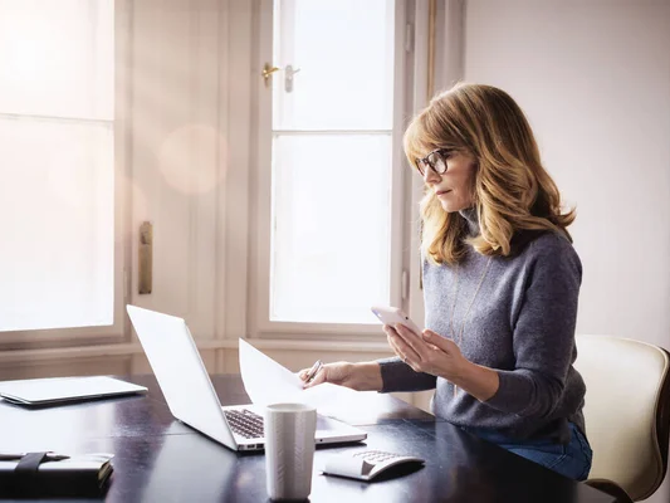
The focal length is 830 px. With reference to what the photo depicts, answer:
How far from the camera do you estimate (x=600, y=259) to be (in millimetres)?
2651

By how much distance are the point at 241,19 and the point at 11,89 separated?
0.82 meters

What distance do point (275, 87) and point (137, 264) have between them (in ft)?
2.65

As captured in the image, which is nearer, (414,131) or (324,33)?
(414,131)

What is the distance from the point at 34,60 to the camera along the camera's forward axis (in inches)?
107

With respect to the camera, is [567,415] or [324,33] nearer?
[567,415]

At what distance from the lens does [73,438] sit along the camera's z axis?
1502 mm

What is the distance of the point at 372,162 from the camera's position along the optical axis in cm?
304

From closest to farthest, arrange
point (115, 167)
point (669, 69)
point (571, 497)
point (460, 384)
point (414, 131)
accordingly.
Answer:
1. point (571, 497)
2. point (460, 384)
3. point (414, 131)
4. point (669, 69)
5. point (115, 167)

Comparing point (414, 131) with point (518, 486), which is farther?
point (414, 131)

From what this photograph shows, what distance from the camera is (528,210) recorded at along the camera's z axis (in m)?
1.81

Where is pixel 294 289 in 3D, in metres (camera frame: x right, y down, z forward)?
(-0.15, 0.14, 3.06)

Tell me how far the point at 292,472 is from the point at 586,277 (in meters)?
1.80

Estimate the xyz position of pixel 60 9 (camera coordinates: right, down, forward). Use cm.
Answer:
(-92, -81, 275)

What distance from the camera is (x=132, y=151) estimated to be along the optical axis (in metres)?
2.84

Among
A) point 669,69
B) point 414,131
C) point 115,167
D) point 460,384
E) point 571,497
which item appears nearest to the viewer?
point 571,497

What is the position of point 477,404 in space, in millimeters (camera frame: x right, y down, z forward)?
(303, 326, 1772)

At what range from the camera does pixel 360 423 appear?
5.49 feet

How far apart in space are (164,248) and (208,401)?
156cm

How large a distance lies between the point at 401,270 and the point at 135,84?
114 cm

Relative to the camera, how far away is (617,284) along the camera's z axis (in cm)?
257

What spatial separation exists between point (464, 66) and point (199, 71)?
94cm

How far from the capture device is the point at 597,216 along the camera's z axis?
104 inches
